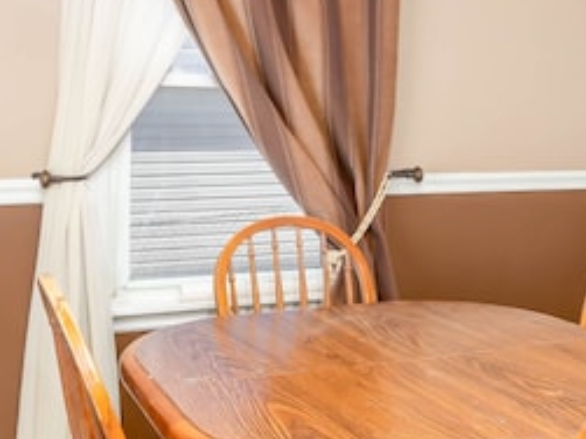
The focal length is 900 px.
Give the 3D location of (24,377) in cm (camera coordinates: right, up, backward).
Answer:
(-72, -42, -249)

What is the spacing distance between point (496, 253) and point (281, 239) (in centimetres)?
77

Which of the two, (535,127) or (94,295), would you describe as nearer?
(94,295)

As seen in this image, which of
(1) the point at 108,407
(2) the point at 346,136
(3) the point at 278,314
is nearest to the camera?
(1) the point at 108,407

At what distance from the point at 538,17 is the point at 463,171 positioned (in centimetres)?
62

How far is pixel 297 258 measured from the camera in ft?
8.76

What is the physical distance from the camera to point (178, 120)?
2.76m

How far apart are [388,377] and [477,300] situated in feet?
4.68

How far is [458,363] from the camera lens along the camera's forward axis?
1.79 metres

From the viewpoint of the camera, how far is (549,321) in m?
2.13

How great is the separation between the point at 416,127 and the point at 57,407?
4.55ft

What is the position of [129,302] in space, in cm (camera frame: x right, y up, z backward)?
(-47, -23, -264)

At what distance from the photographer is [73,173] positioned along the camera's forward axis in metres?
2.47

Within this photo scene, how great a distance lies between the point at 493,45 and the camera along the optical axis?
303 cm

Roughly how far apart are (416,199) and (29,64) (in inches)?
50.7

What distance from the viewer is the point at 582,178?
10.5 ft

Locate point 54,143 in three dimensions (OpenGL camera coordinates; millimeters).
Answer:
(-649, 210, -2464)

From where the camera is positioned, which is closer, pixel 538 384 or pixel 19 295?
pixel 538 384

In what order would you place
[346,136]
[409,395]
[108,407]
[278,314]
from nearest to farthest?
[108,407] → [409,395] → [278,314] → [346,136]

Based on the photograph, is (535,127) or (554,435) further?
(535,127)

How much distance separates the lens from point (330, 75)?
271cm

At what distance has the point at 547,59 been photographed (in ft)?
10.2

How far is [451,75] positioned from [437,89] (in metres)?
0.07
